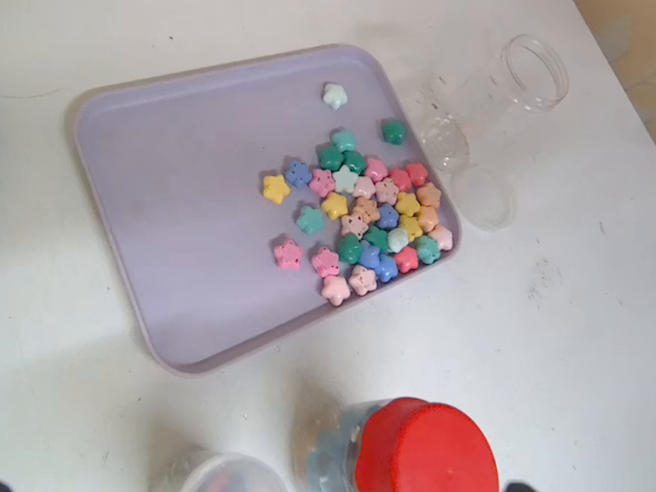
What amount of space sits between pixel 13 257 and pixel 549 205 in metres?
0.518

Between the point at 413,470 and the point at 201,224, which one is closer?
the point at 413,470

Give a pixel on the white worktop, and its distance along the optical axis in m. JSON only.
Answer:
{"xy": [19, 31], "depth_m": 0.351}

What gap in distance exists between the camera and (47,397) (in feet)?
0.946

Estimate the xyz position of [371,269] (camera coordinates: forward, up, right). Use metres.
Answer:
(0.416, -0.018, 0.034)

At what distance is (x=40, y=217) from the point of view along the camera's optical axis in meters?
0.318

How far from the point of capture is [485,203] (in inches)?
20.30

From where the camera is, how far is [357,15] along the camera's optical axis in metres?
0.525

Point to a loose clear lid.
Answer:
(483, 196)

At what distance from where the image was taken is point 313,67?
0.471 meters

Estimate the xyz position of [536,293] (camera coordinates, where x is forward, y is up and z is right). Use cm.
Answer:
(50.6, -4.3, 19.9)

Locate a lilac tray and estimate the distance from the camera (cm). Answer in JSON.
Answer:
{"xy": [168, 181], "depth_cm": 36.8}

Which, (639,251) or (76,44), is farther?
(639,251)

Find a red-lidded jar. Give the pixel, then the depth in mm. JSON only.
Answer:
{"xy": [421, 478], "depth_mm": 248}

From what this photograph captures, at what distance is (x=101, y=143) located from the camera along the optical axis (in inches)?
13.91

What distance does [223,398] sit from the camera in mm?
339

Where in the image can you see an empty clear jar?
(505, 94)

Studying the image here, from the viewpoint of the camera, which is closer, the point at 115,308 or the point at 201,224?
the point at 115,308

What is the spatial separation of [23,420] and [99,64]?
0.262 meters

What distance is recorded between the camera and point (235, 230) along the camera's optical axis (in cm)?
38.1

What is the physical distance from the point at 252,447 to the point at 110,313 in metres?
0.134

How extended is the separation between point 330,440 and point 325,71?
32.3 cm
